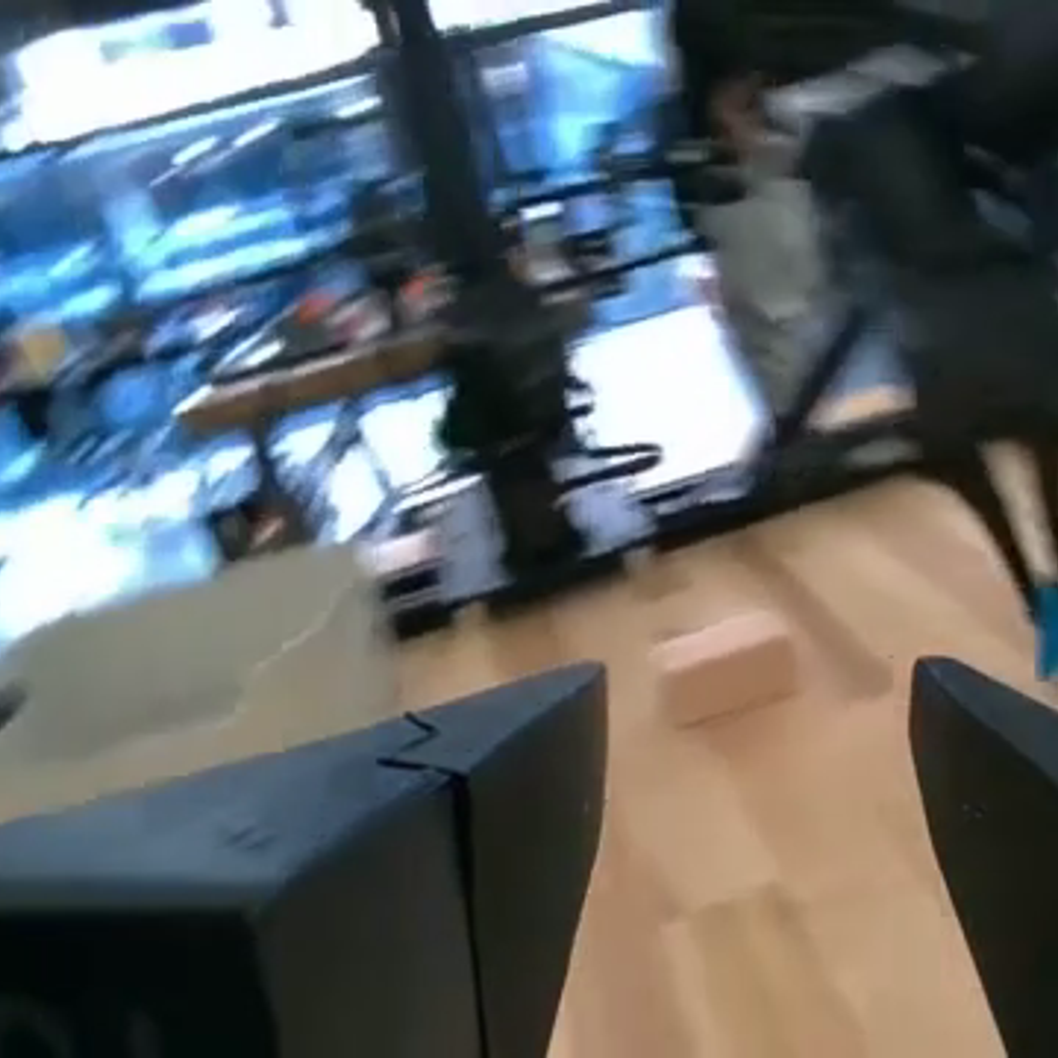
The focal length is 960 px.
From one end to the other, the pale wood block at 727,662 is roughly 2.4 inches.
In this image, the depth of the pale wood block at 727,662 is roughly 16.4 inches.
The pale wood block at 727,662 is approximately 1.5 inches in width.
